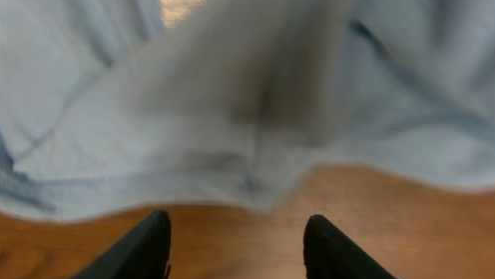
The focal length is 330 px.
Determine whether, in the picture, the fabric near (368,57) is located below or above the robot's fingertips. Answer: above
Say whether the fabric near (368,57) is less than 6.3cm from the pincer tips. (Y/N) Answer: N
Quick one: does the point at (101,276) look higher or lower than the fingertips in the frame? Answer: lower
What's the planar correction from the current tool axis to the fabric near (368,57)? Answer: right 5.3cm; up 3.4cm
